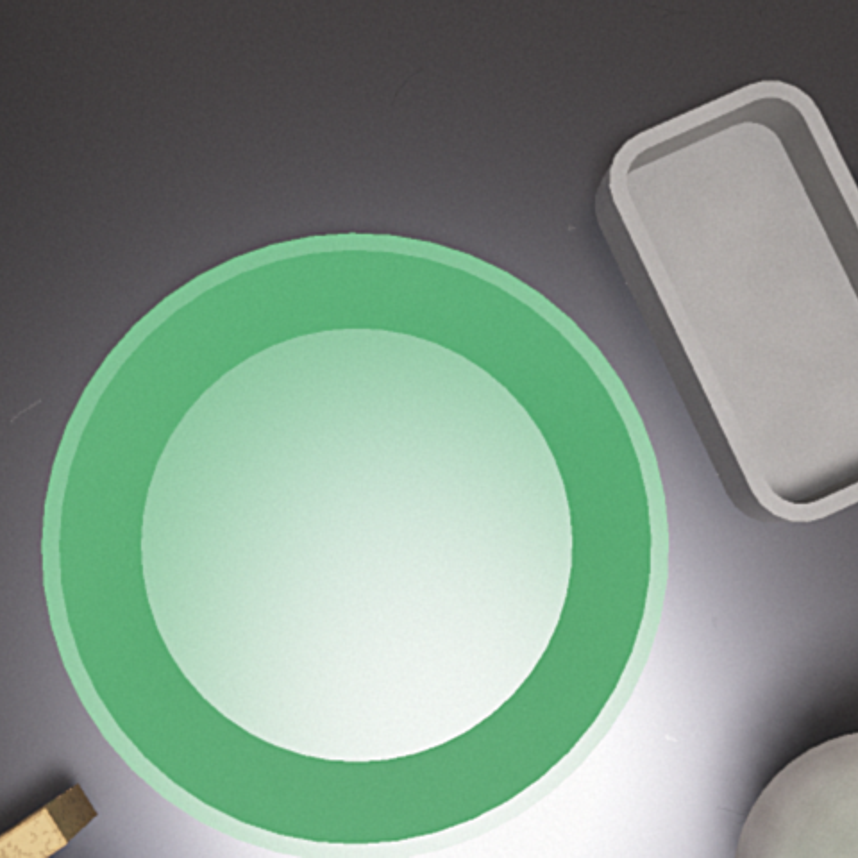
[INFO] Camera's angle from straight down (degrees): 5
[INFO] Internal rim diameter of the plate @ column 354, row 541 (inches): 5.9
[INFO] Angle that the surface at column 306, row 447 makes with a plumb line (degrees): 90
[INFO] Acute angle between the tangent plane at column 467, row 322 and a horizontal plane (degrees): 39
